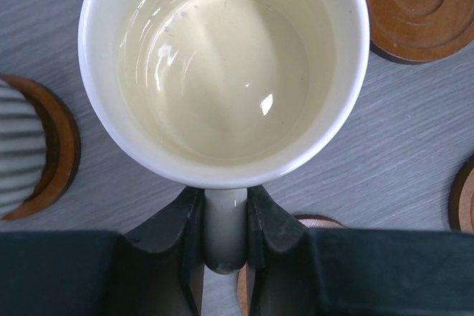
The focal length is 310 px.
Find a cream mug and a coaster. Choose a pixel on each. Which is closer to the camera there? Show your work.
Cream mug: pixel (224, 53), depth ≈ 12.9 cm
Coaster: pixel (429, 6), depth ≈ 23.3 cm
Depths: 12.9 < 23.3
Closer to the camera: cream mug
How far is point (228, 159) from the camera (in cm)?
12.3
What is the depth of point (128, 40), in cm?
11.7
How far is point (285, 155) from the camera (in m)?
0.101
